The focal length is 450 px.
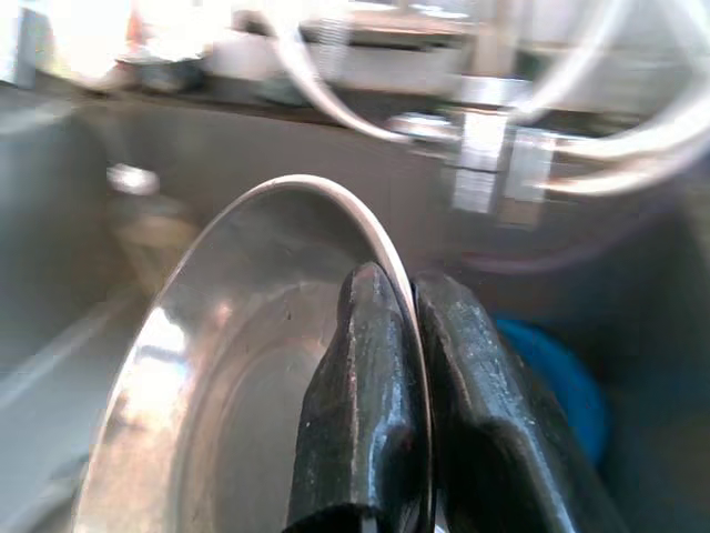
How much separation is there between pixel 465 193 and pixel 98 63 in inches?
16.54

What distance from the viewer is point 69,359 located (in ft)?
1.53

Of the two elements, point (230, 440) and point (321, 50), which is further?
point (321, 50)

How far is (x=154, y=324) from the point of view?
205 mm

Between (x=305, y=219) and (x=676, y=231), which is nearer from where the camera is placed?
(x=305, y=219)

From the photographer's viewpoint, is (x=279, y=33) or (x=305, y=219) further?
(x=279, y=33)

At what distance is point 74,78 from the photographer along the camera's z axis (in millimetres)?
472

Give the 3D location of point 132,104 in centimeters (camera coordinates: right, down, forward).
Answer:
(-22.1, -15.5, 44.6)

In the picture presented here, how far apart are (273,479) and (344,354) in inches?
4.34

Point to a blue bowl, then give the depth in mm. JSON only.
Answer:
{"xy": [551, 371], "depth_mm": 372}

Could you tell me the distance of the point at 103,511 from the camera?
0.607 feet

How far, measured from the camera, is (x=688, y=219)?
246mm

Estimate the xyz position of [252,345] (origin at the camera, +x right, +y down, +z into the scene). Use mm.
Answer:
(-43, 38, 192)

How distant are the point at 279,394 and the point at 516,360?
0.12 meters

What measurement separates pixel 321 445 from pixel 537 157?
0.530ft

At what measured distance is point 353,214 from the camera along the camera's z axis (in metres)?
0.11

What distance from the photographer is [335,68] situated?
365 millimetres

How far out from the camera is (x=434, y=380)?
69 millimetres
